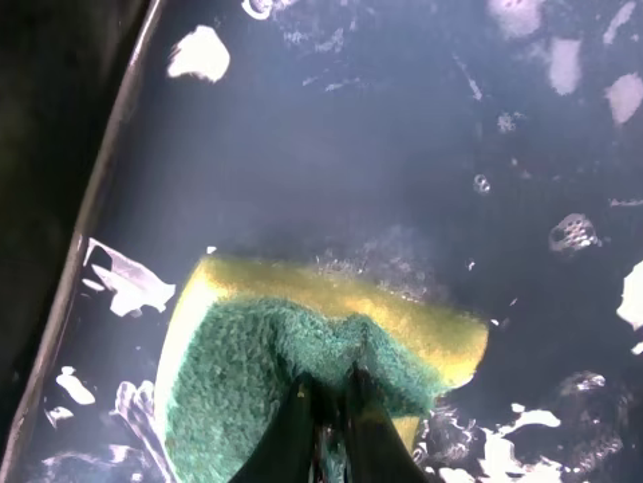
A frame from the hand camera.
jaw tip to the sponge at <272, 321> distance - 0.02 m
